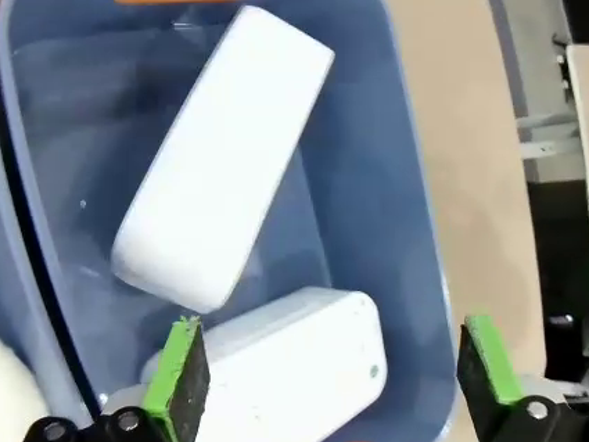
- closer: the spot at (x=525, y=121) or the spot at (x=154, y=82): spot at (x=154, y=82)
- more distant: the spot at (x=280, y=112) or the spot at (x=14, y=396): spot at (x=280, y=112)
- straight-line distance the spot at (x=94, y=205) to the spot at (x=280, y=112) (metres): 0.102
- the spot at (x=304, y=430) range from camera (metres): 0.250
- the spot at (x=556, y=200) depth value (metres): 1.973
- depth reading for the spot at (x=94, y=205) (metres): 0.234
